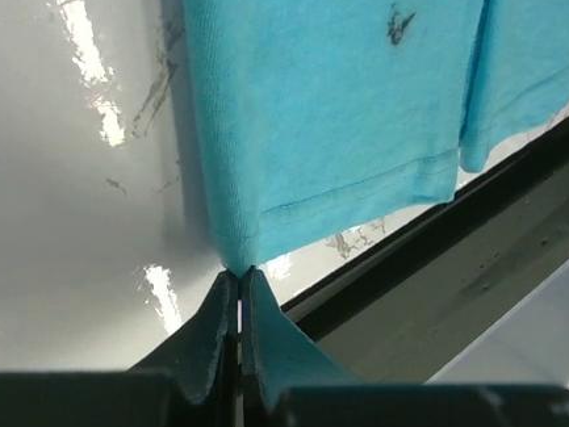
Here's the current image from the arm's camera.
1. Of the spot at 362,415 and the spot at 397,160, which lies nearer to the camera?
the spot at 362,415
2. Of the spot at 103,358 and the spot at 65,61, which lies nearer to the camera?
the spot at 65,61
3. Of the spot at 530,218 and the spot at 93,49, which lies nearer to the camera?
the spot at 93,49
4. Compute the depth of the spot at 501,334 in camera coordinates. I need it in centimetres.
39.5 cm
5. Now find how far the spot at 397,160 is from the spot at 362,415. I need it in centimetres.
15.3 cm
6. What's the 3D distance the spot at 93,49 to the spot at 65,61? I need it in centimetres.
0.6 cm
